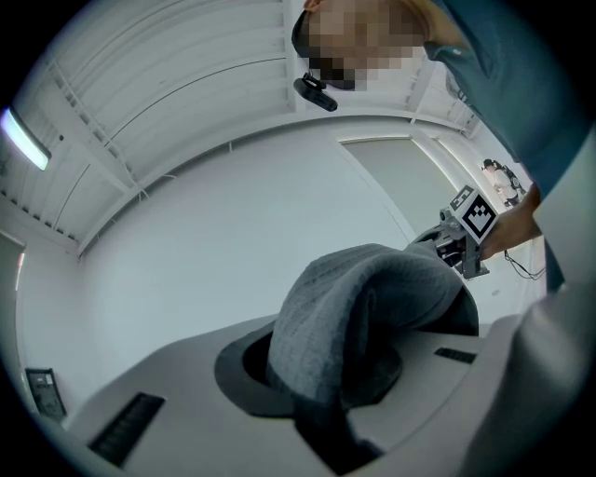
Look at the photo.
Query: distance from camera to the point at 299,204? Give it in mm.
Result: ~909 millimeters
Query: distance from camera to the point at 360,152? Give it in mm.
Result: ~1235 millimeters
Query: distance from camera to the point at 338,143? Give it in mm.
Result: ~1160 millimeters
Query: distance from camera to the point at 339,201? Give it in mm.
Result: ~910 millimeters
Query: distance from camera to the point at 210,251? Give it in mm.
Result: ~820 millimeters
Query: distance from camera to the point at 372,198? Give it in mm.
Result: ~917 millimeters
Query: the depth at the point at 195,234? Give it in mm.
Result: ~856 millimeters
